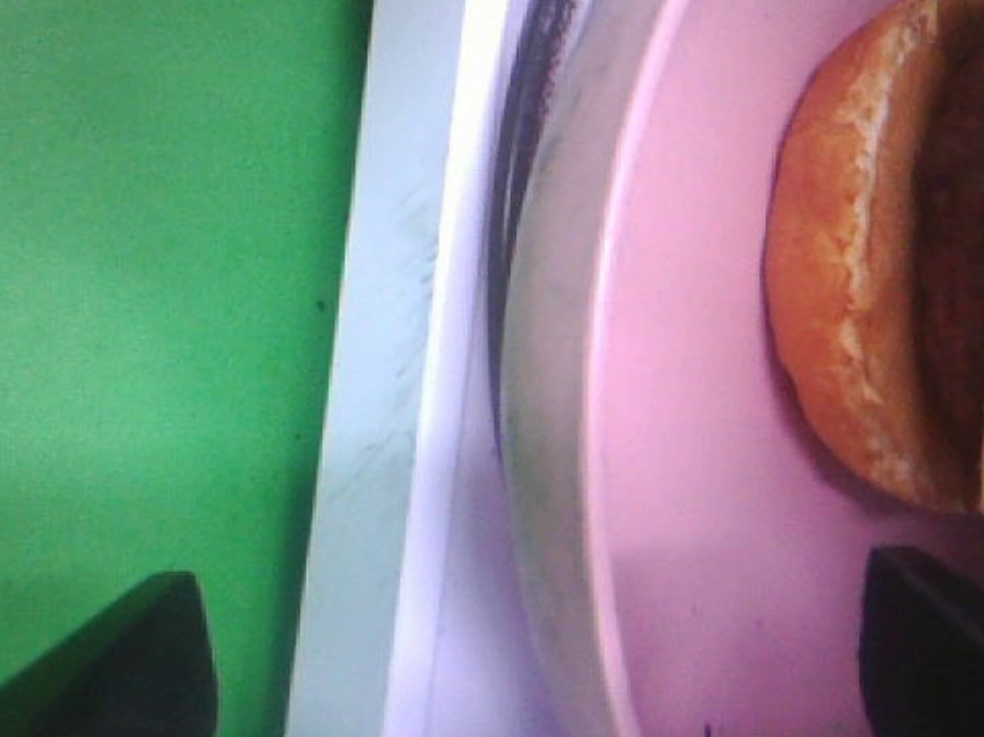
[request] Give the horizontal offset in the image from the fingertips to the burger. (in mm)
[reply] right 79
[request] Is the pink plate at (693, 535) within 20 millimetres of the gripper's line of approach?
[reply] no
[request] How far does the hand have to reach forward to get level with the burger (mm)?
[reply] 72
[request] How far forward along the approach axis does the pink plate sit relative to the gripper's fingertips (mm)?
[reply] 62
[request] What vertical jog, in the tool frame, puts the fingertips in line with the burger (mm)?
[reply] up 27
